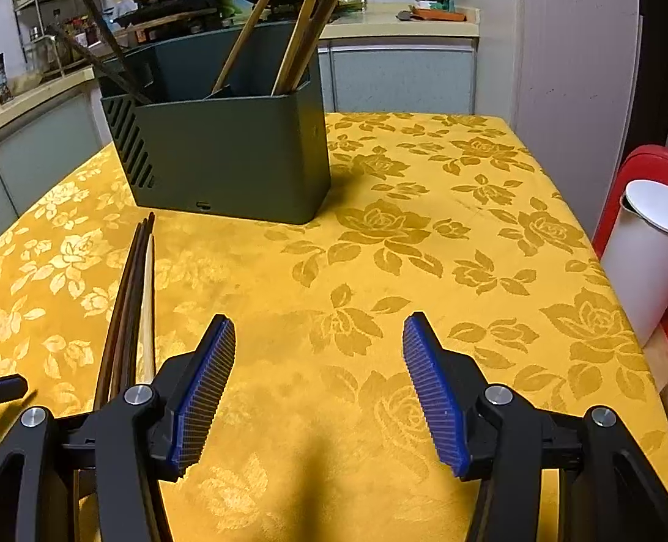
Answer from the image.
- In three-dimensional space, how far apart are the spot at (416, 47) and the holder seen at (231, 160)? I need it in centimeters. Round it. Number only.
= 77
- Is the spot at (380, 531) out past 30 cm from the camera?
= No.
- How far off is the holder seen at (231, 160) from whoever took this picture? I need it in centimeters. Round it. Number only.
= 29
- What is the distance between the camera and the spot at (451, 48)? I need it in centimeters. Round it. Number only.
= 81
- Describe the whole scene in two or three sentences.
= A two-fingered gripper with blue ridged pads is open above a table covered in a yellow floral cloth. A dark green container with several sticks standing in it sits toward the back, and a few chopsticks lie on the cloth to the left. Behind the table are kitchen counters and cabinets, with a white bin and something red at the right.
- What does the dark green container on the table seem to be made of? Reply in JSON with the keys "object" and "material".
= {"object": "dark green container", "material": "plastic"}
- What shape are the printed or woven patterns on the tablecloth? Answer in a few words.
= Roses with leaves
